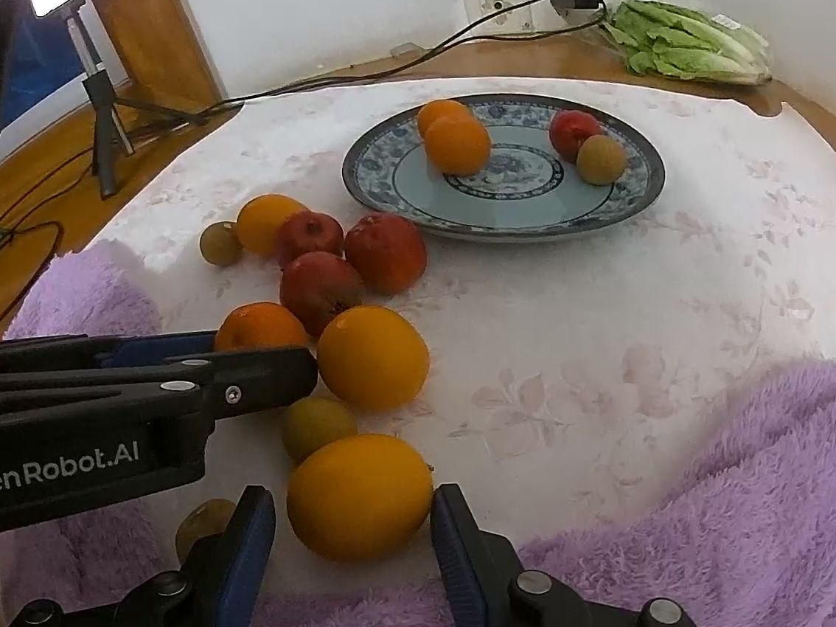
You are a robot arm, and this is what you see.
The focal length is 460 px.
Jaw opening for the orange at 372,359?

3.5 cm.

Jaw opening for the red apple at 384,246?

2.8 cm.

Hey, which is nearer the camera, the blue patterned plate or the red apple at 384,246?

The red apple.

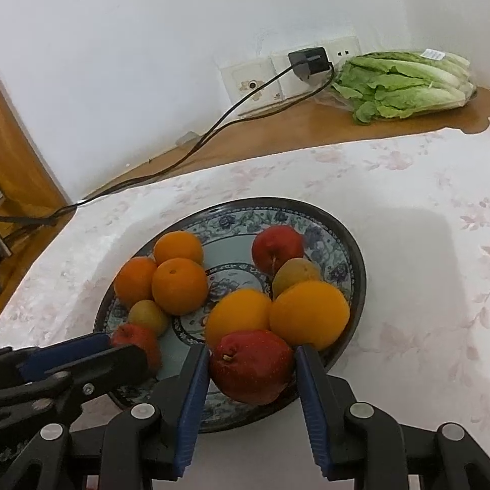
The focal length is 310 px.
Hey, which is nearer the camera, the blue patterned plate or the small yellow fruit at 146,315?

The small yellow fruit.

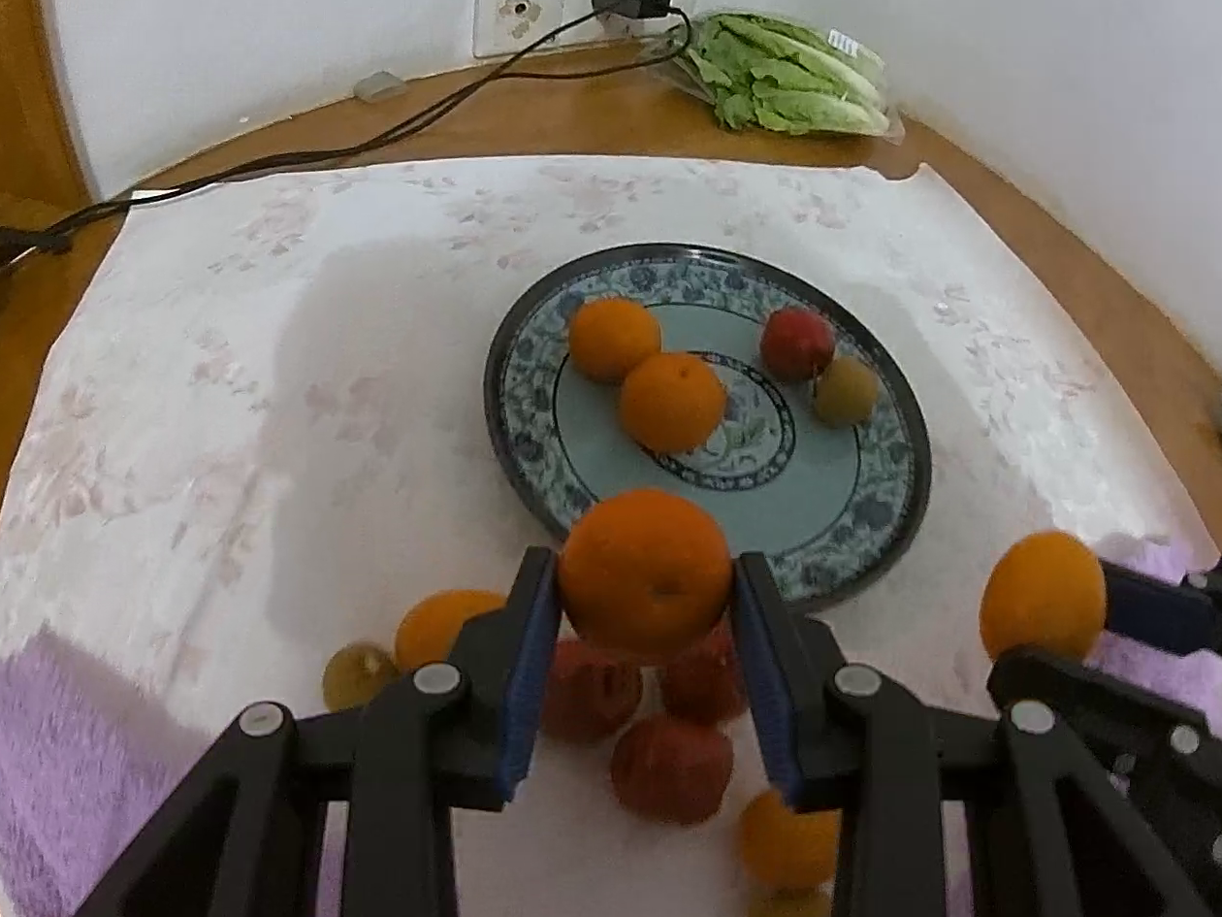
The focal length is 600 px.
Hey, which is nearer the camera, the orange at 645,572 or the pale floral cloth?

The orange.

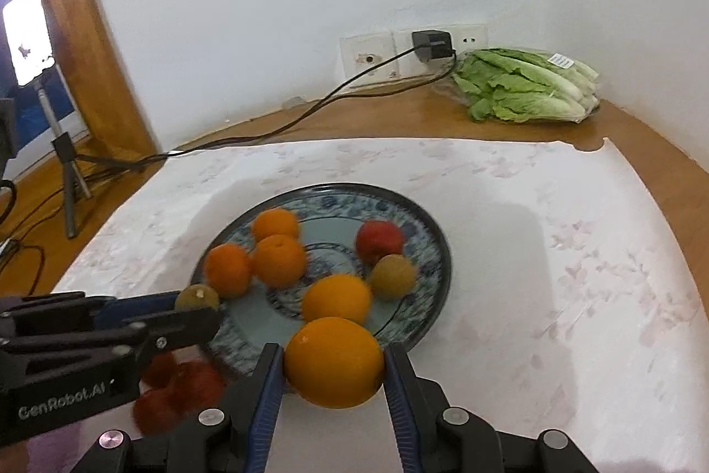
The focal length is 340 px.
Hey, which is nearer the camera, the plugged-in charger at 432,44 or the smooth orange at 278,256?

The smooth orange.

